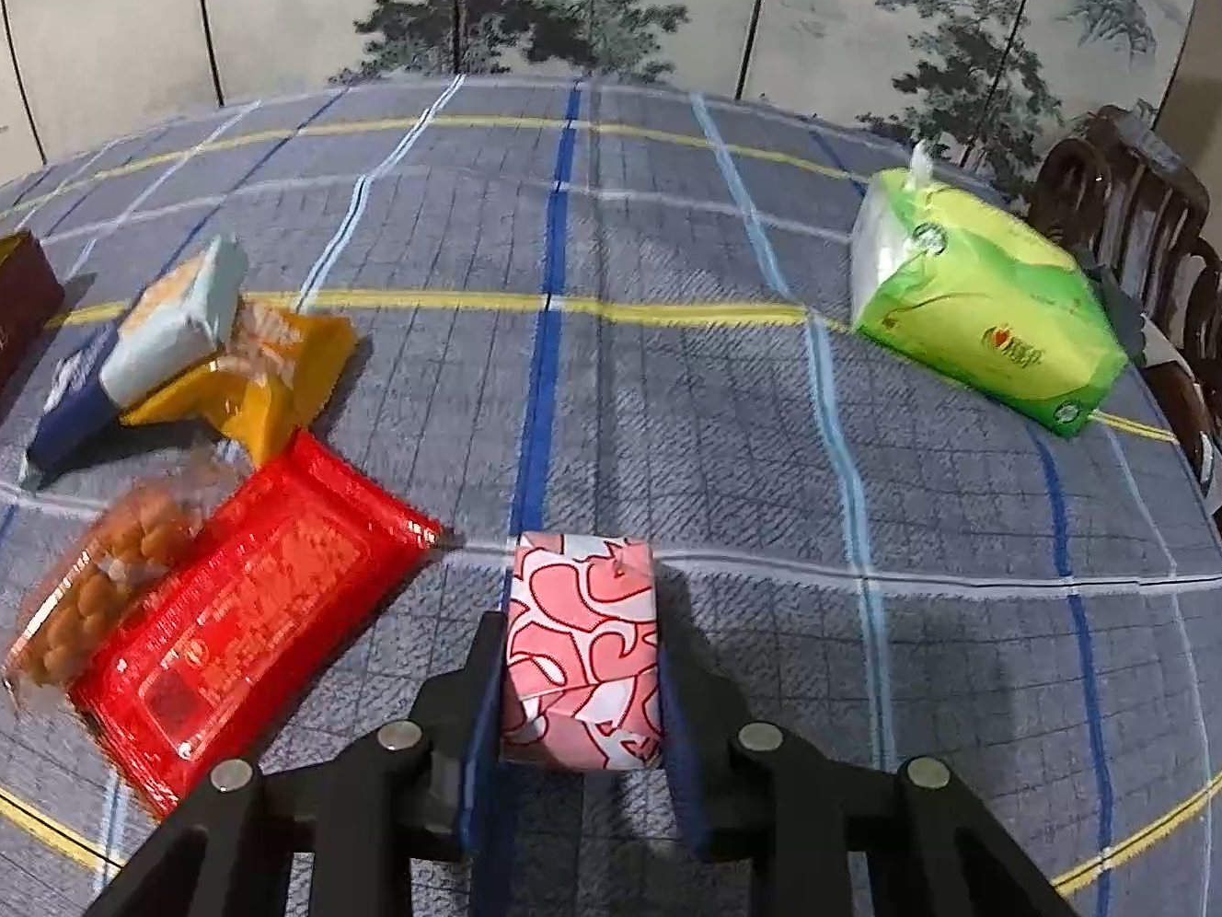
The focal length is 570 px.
Which direction, left or right, would the red packet at <283, 574> need to go to end up on the other side of the pink snack pack as seen by the camera?
=> right
On the horizontal interval spanning the centers of the red packet at <283, 574> and the pink snack pack, which end, right or left, is the pink snack pack at?
=> right
